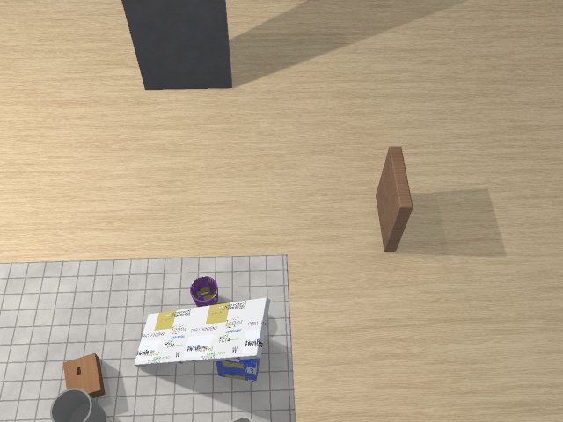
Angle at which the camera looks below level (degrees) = 58
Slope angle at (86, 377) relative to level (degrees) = 0
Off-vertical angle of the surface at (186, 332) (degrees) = 55
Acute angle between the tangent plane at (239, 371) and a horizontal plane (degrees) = 90
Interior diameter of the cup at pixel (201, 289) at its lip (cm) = 4.2
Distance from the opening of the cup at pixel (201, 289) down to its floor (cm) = 5.2
